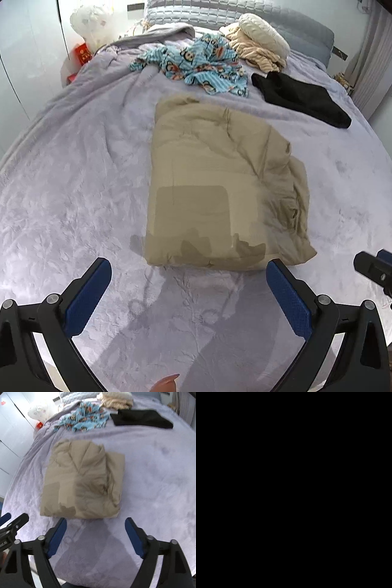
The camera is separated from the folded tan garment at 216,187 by 260 millimeters.
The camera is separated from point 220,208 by 245 millimeters.
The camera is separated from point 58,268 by 246 millimeters.
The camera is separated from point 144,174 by 378 millimeters.
